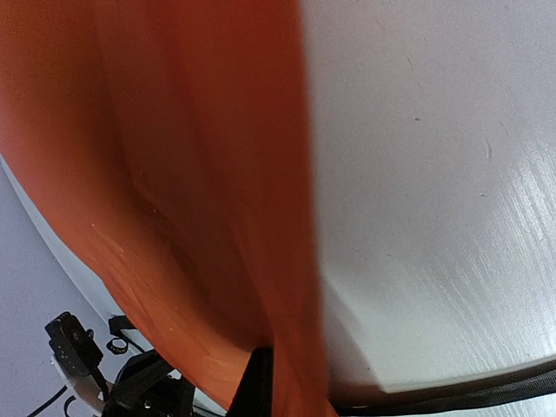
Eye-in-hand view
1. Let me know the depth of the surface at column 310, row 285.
about 4.9 in
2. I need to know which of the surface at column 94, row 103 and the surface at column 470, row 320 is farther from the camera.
the surface at column 94, row 103
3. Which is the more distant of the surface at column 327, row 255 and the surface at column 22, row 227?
the surface at column 22, row 227
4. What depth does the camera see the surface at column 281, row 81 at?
about 3.2 in
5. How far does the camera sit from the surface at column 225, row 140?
about 3.8 in
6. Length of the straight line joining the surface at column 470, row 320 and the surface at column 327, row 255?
about 2.5 in
